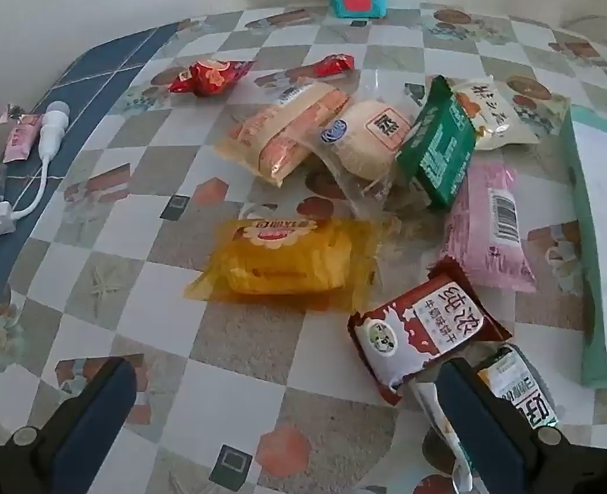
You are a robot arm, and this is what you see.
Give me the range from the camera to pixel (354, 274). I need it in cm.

Close to 20.7 cm.

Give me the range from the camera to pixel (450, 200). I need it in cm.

Close to 20.4 cm.

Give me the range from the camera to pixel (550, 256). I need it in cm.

Close to 20.6 cm.

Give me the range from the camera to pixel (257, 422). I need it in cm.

Close to 18.7 cm.

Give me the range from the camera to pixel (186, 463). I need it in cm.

Close to 17.7 cm.

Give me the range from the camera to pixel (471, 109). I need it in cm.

Close to 26.1 cm.

